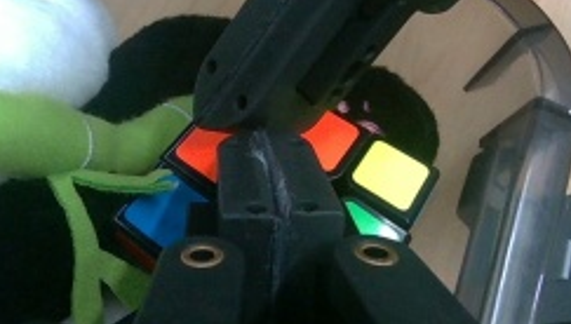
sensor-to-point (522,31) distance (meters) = 0.135
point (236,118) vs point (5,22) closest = point (236,118)
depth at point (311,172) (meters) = 0.084
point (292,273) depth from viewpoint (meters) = 0.076
